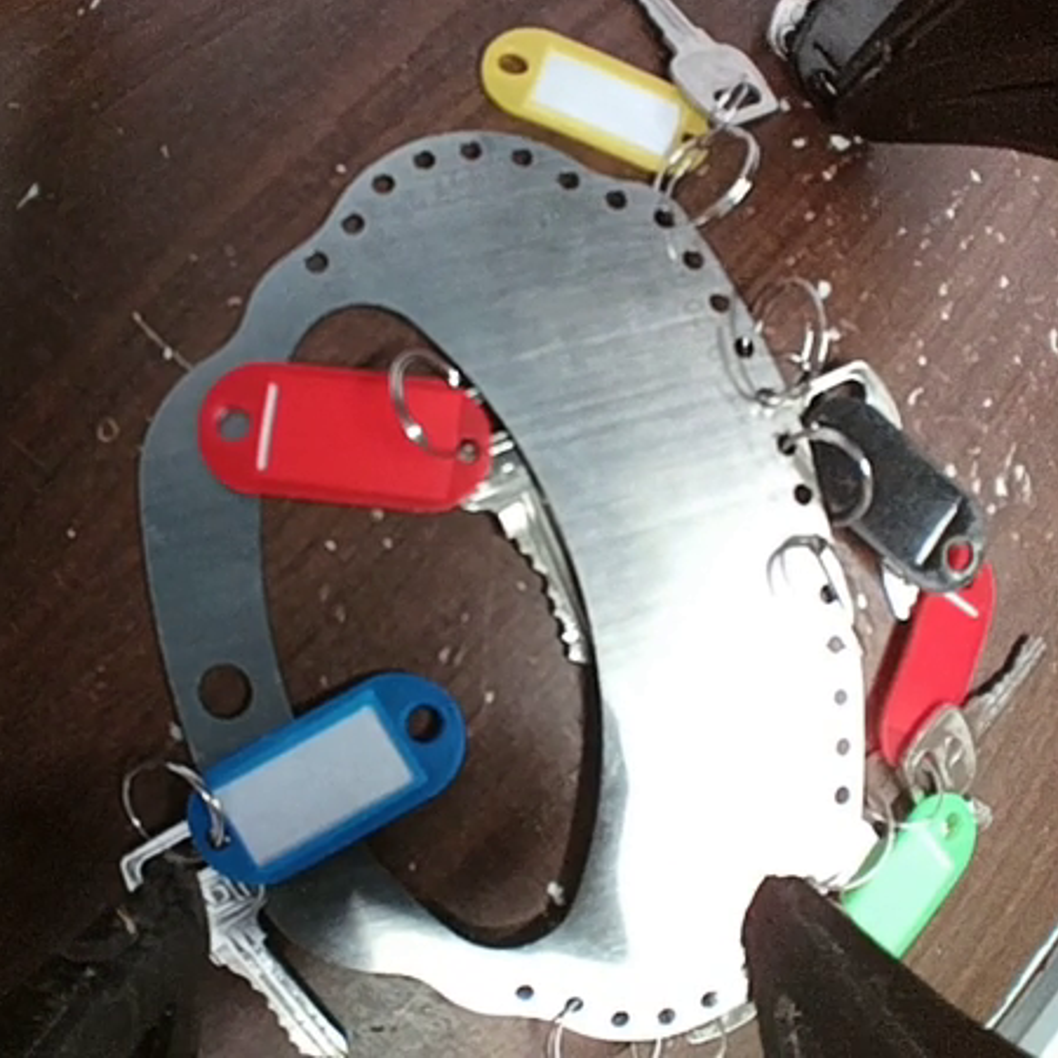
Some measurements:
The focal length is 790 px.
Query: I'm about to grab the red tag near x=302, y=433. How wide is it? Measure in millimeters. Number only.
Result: 22
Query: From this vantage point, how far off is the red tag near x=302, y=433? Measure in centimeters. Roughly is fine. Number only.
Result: 13
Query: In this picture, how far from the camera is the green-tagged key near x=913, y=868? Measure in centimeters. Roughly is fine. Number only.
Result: 13
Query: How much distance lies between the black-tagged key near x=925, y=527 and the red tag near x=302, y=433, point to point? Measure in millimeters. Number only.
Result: 118
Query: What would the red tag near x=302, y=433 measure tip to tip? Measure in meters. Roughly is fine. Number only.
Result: 0.05
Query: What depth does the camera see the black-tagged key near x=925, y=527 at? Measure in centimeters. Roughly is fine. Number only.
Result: 14
